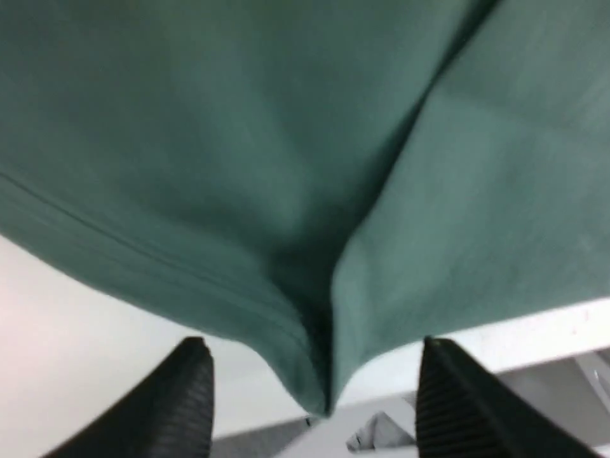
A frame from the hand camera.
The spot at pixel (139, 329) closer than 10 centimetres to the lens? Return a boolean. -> False
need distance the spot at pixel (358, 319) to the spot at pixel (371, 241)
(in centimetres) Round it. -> 3 centimetres
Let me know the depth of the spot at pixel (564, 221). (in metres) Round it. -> 0.16 metres
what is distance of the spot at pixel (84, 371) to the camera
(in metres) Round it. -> 0.20 metres
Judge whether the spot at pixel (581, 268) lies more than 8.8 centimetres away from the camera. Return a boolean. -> True
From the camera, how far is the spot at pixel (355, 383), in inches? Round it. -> 8 inches
